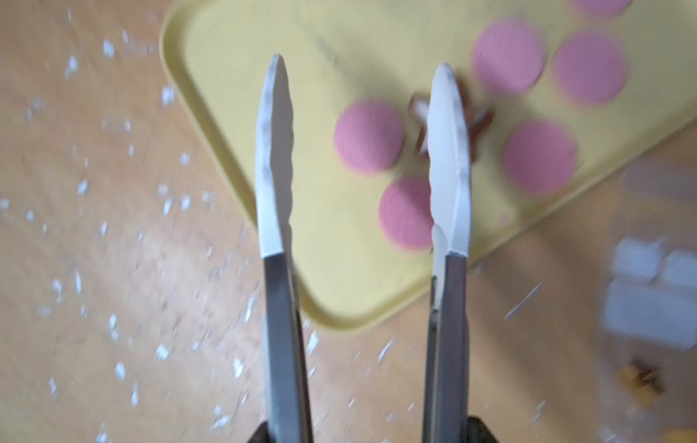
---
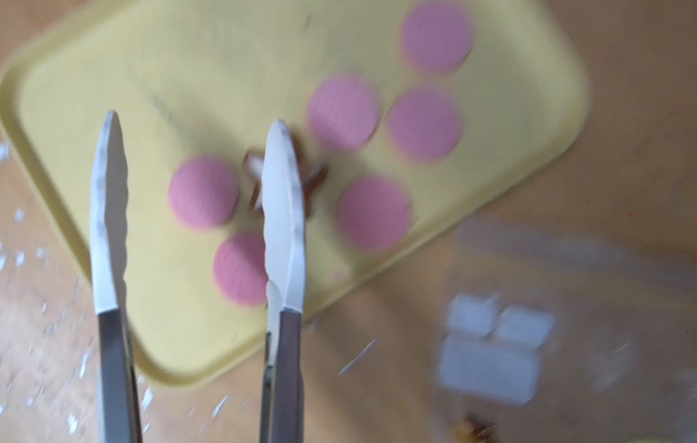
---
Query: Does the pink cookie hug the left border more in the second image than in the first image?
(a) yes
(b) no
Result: a
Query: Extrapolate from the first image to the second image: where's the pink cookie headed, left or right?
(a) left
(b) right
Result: a
